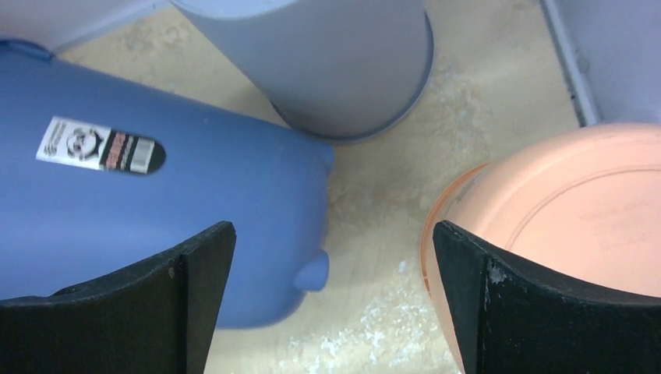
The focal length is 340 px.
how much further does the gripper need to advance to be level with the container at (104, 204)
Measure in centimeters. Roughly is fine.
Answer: About 5cm.
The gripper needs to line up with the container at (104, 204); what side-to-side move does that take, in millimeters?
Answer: Left 147mm.
